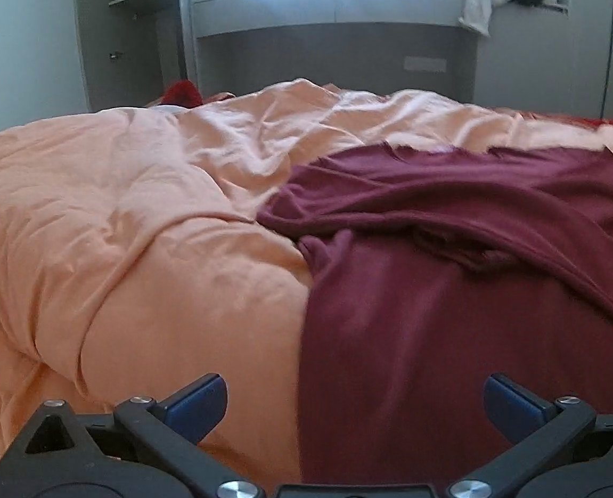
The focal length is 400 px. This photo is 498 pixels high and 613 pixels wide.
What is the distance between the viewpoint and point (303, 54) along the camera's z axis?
218.3 centimetres

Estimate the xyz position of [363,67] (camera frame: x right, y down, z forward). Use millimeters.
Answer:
(309, -1087, 2187)

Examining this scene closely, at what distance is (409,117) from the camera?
0.648 metres

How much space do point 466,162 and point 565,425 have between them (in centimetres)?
46.9

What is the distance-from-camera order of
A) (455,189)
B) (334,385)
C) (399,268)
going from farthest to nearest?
1. (455,189)
2. (399,268)
3. (334,385)

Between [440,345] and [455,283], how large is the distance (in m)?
0.049

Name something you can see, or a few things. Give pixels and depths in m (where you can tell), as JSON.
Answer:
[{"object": "grey window bench", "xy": [340, 15]}, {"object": "orange duvet", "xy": [100, 244], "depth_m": 0.315}, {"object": "grey wardrobe", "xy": [132, 10], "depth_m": 1.860}]

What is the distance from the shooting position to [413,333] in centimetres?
22.4

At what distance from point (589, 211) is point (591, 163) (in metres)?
0.182

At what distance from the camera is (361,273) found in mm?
267

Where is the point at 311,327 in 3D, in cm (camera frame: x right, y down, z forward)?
(0.3, 4.6, 23.5)

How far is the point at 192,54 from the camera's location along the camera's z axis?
5.563ft

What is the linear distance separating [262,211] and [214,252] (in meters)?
0.120

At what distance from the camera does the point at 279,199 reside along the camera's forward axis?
41.4 cm

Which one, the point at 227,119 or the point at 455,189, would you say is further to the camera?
the point at 227,119

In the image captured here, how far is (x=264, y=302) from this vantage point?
25.5cm

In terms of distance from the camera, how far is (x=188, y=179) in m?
0.481

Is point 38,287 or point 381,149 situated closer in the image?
point 38,287
